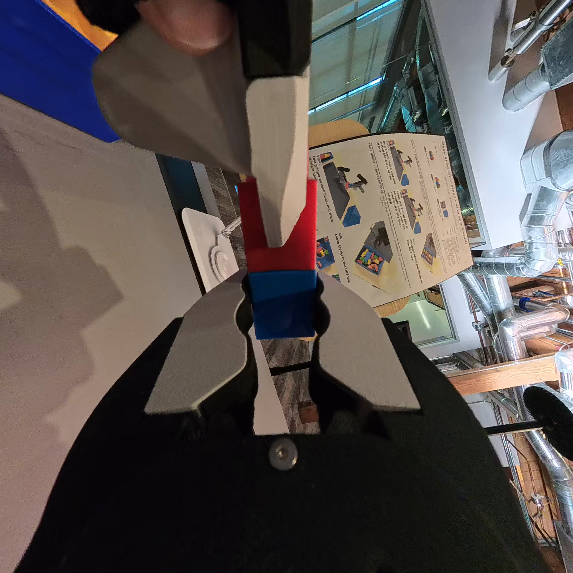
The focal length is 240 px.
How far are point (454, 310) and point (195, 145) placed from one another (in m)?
4.48

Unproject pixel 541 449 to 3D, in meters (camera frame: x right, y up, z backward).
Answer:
(3.075, -1.963, -2.899)

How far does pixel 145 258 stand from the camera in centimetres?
30.7

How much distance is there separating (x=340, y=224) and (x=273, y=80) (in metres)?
0.36

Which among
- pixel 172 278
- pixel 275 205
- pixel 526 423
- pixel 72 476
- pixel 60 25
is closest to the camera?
pixel 72 476

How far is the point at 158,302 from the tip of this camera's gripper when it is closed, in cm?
23.0

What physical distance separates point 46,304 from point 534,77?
314.1 cm

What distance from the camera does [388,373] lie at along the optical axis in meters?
0.07

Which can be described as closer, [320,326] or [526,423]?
[320,326]

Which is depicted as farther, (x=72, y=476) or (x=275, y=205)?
(x=275, y=205)

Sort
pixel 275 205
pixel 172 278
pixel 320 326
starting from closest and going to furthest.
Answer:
1. pixel 275 205
2. pixel 320 326
3. pixel 172 278

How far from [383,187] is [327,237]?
0.436 ft

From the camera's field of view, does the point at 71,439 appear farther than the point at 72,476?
Yes

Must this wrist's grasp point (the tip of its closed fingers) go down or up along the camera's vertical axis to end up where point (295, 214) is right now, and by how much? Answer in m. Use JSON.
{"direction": "up", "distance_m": 0.020}

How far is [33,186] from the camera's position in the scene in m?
0.21

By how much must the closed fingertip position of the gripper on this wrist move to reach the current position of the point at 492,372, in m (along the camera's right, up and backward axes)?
(2.156, -0.905, -2.364)

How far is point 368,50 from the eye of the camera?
3837 millimetres

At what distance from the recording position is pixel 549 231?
6.788 ft

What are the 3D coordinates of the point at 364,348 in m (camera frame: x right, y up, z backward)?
(0.026, -0.021, -0.080)

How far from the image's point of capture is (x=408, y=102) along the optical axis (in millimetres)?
3723

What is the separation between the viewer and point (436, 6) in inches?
85.88

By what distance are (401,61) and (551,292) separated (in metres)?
4.12

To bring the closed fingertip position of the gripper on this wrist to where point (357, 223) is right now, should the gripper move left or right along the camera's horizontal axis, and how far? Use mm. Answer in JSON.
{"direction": "right", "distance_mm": 122}

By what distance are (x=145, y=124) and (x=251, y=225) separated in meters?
0.04

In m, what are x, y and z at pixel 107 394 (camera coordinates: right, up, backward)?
(-0.049, -0.030, -0.066)

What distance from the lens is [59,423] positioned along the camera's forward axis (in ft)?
0.59

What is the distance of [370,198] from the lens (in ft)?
1.34
